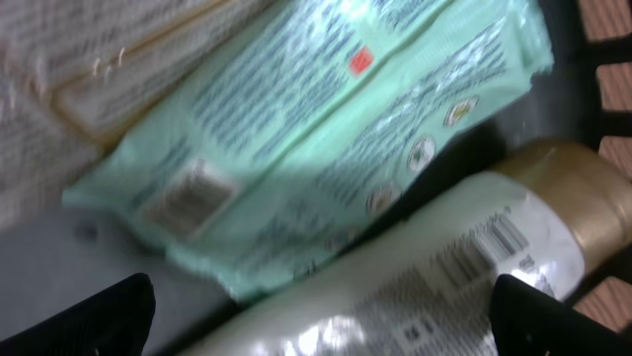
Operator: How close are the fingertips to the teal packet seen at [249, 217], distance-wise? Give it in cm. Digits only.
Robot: 3
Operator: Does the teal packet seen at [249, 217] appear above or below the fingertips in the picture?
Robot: above
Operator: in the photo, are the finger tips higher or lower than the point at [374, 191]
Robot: lower
